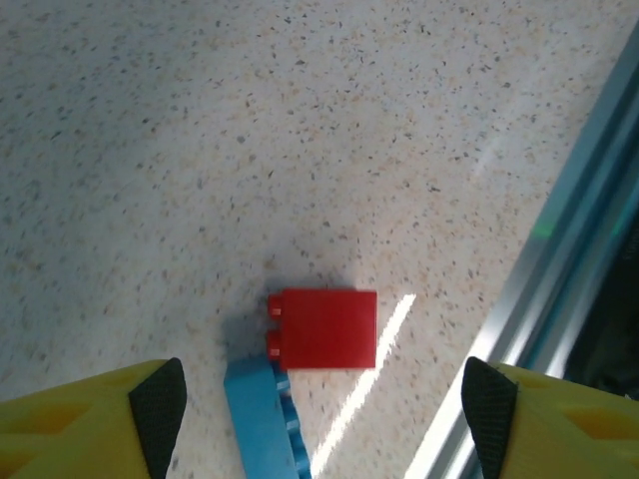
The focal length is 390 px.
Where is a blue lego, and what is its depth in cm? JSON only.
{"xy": [265, 424], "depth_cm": 14.6}
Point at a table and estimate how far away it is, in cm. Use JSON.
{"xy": [250, 120], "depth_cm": 18.7}
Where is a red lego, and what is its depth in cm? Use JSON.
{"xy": [324, 327], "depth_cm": 15.3}
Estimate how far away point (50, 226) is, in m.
0.167
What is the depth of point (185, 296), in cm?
17.4
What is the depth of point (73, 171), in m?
0.171
